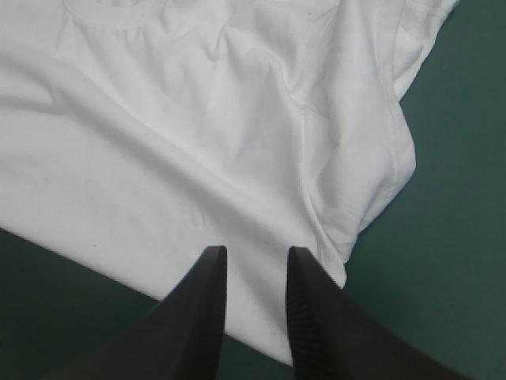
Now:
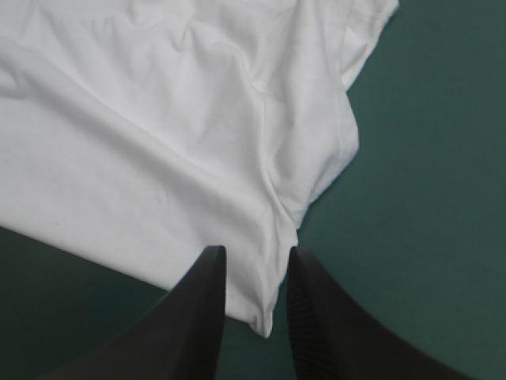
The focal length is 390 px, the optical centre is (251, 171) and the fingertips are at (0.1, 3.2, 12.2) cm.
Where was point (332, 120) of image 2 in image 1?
[383, 138]
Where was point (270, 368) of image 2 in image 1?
out of view
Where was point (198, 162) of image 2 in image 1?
[234, 183]
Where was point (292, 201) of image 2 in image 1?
[339, 231]
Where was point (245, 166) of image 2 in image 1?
[285, 190]
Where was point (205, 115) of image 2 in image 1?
[242, 132]
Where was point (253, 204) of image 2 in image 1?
[294, 232]
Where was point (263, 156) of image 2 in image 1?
[305, 179]
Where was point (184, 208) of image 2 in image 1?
[221, 233]
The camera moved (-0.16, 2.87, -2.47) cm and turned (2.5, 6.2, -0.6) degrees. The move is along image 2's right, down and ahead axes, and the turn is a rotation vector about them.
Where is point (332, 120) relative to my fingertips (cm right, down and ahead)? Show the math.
Match in image 1: (383, 138)
Lens distortion: small
With the camera's turn undone = (383, 138) rotated by (-2.5, -6.2, 0.6) degrees = (337, 157)
Disparity in y = 157 - 120 = 37 px
Pixels from centre = 157 - 171 = -14 px
Depth = (focal length * move down - pixels from centre * move ahead) / disparity = (390 * 2.87 - (-14) * (-2.47)) / 37 = (1119.3 - 34.58) / 37 = 1084.72 / 37 = 29.3 cm
Right of the camera = (x - centre x) * depth / focal length = (332 - 251) * 29.3 / 390 = 6.1 cm
Down from the camera = (y - centre y) * depth / focal length = (120 - 171) * 29.3 / 390 = -3.8 cm
Offset = (right, down, depth) - fingertips = (6.1, -3.8, 29.3) - (0.1, 3.2, 12.2) = (6.0, -7.0, 17.1) cm
If I closed now, would that point be between the fingertips? no
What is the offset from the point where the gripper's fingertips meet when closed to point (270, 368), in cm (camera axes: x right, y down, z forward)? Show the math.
Match in image 1: out of view, so can't triangulate
Depth by eye ≈ 28.0 cm
Right of the camera ≈ 1.3 cm
Down from the camera ≈ 14.0 cm
Offset = (right, down, depth) - fingertips = (1.3, 14.0, 28.0) - (0.1, 3.2, 12.2) = (1.2, 10.8, 15.8) cm
If I closed now, would that point be between the fingertips? no
